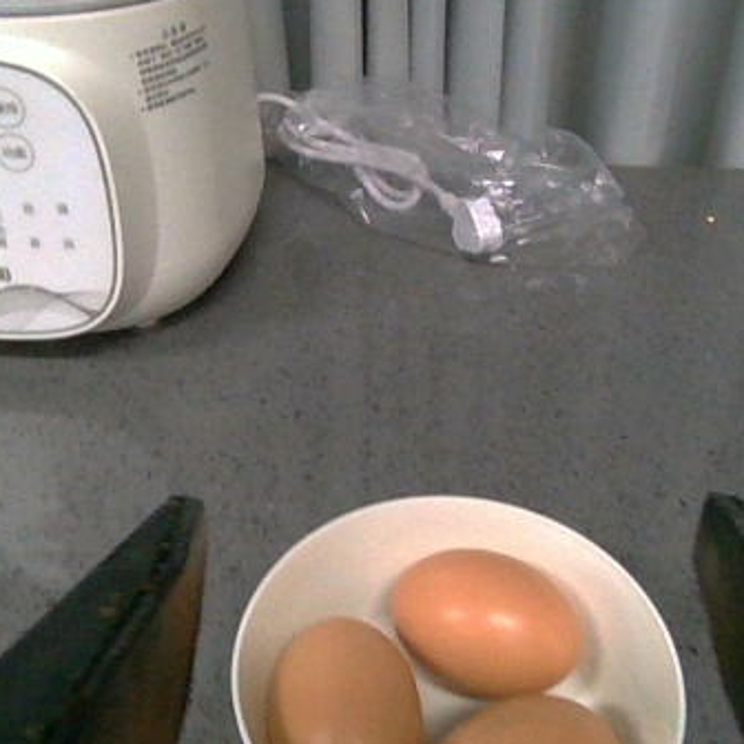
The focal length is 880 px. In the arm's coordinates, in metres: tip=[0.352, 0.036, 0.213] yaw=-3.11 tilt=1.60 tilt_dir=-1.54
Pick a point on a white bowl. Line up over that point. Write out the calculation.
White bowl: at (342, 572)
Spot straight below the gripper: below the picture
Error right in the picture ≈ -0.021 m
Error up in the picture ≈ 0.126 m
Picture right, in the arm's axes = (cos(yaw), sin(yaw)) = (cos(-3.11), sin(-3.11)) = (-1.000, -0.032)
Picture up, in the arm's axes = (-sin(yaw), cos(yaw)) = (0.032, -1.000)
Move = error right * picture right + error up * picture up = -0.021 * (-1.000, -0.032) + 0.126 * (0.032, -1.000) = (0.025, -0.125) m
Goal = tip + move = (0.352, 0.036) + (0.025, -0.125) = (0.377, -0.089) m
Distance to move = sqrt(0.025^2 + (-0.125)^2) = 0.127 m
Lined up already (within 0.02 m)? 0.127 >= 0.02, so no
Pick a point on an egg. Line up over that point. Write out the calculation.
Egg: at (483, 621)
Spot straight below the gripper: below the picture
Error right in the picture ≈ 0.020 m
Error up in the picture ≈ 0.104 m
Picture right, in the arm's axes = (cos(yaw), sin(yaw)) = (cos(-3.11), sin(-3.11)) = (-1.000, -0.032)
Picture up, in the arm's axes = (-sin(yaw), cos(yaw)) = (0.032, -1.000)
Move = error right * picture right + error up * picture up = 0.020 * (-1.000, -0.032) + 0.104 * (0.032, -1.000) = (-0.017, -0.105) m
Goal = tip + move = (0.352, 0.036) + (-0.017, -0.105) = (0.335, -0.069) m
Distance to move = sqrt((-0.017)^2 + (-0.105)^2) = 0.106 m
Lined up already (within 0.02 m)? 0.106 >= 0.02, so no
